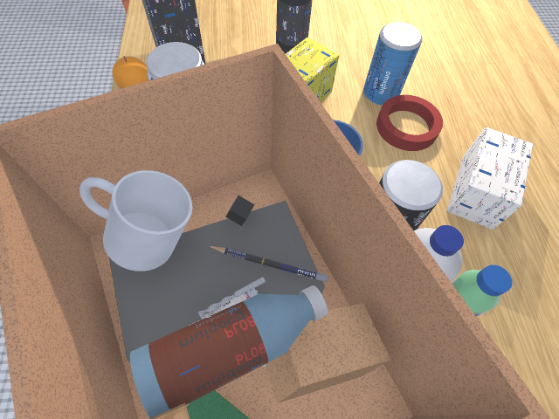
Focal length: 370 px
Q: nearer the camera? the bottle at 221,347 or the block at 239,210
A: bottle
Q: Give me the depth of the point at 22,235. I need it in centimeters. Digits only.
A: 31.6
Q: does the pencil at 272,264 exceed 60cm in distance from the camera
(yes/no)
A: no
Q: What is the distance between the camera and the point at 408,10 in centimeters? Digits only.
A: 81.1
Q: Which one is deeper in the image, the point at 315,67 or the point at 70,209?
A: point at 315,67
Q: How much distance separates the camera from the point at 154,322 in centimeters? Digits only.
A: 41.3
Q: What distance separates the point at 43,348 from the camera in centimeters? Digits only.
A: 27.4
